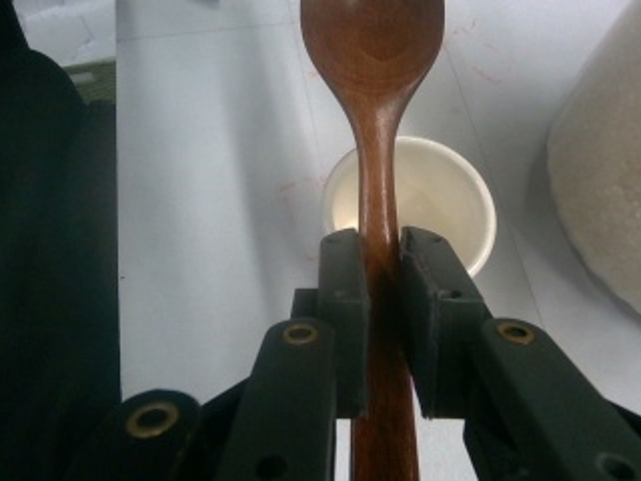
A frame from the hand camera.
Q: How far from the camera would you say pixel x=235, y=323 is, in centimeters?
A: 20.8 centimeters.
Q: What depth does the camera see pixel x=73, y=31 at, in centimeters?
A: 94.5 centimeters.
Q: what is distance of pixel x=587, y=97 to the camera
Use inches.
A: 7.3 inches.
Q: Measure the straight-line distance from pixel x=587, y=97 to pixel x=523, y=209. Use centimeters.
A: 6.6 centimeters.
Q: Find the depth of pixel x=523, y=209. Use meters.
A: 0.232 meters.
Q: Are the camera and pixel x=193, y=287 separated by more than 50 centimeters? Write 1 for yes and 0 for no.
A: 0
